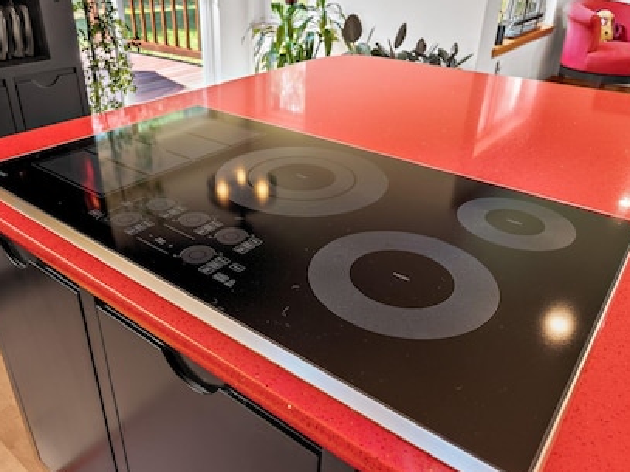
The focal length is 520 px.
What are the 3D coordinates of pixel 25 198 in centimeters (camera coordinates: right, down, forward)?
(-46, -6, 80)

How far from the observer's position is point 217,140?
106cm

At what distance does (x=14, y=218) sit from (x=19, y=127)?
140cm

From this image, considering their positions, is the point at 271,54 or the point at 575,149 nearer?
the point at 575,149

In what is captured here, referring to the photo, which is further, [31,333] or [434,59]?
[434,59]

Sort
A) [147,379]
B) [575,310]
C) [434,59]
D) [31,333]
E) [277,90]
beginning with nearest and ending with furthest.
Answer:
[575,310], [147,379], [31,333], [277,90], [434,59]

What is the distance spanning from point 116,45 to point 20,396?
78.9 inches

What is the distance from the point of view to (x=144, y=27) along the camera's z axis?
5.04 meters

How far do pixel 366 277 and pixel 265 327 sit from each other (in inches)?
6.0

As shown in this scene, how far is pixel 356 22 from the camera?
3160 mm

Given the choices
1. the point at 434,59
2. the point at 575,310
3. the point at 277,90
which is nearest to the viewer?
the point at 575,310

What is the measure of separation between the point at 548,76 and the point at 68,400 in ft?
17.7

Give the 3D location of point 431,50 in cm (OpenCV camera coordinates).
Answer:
(74, -119, 335)

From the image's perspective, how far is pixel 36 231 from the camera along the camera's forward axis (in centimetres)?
72

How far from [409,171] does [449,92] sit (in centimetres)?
59

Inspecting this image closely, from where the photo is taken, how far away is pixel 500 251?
71cm

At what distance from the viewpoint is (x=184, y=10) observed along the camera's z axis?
4.70 m

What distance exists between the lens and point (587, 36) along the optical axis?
4286 millimetres

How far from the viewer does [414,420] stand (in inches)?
18.1

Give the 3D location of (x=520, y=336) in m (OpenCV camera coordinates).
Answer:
(0.21, 0.10, 0.56)

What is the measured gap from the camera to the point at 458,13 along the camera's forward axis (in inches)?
128

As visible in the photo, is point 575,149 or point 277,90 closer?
point 575,149

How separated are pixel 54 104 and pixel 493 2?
2.60 m
